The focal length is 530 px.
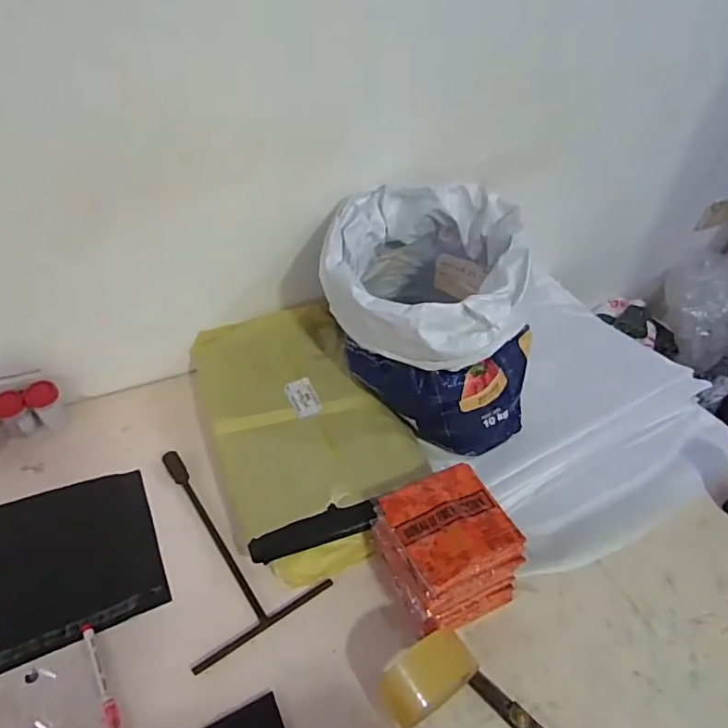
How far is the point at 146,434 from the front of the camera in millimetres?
825

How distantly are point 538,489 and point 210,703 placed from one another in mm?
499

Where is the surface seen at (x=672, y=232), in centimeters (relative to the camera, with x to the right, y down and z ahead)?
(77.0, -32.6, 131.5)

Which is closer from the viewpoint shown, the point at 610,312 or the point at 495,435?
the point at 495,435

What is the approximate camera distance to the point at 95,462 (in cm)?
78.8

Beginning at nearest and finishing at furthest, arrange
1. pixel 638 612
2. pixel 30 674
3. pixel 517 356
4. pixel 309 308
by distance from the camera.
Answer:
pixel 30 674 → pixel 638 612 → pixel 517 356 → pixel 309 308

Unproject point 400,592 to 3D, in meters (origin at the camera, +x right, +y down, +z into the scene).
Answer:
(0.045, 0.281, 0.632)

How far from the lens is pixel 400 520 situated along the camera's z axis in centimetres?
60.4

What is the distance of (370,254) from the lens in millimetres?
806

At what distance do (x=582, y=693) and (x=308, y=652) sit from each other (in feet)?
1.04

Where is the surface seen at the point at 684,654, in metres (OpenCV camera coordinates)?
(0.386, 0.349, 0.607)

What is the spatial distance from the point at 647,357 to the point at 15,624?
1046 mm

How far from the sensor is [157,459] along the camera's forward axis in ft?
2.58

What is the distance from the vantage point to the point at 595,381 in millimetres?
907

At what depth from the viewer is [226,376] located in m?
0.83

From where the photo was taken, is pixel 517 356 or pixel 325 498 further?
pixel 517 356

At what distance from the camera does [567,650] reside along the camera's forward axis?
1.980ft

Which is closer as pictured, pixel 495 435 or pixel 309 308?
pixel 495 435

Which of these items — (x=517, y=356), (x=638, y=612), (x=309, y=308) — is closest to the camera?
(x=638, y=612)

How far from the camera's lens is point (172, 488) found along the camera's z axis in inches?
29.61

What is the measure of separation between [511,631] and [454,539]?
0.494ft

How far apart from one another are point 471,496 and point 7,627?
56.8 cm

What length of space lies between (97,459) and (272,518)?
12.43 inches
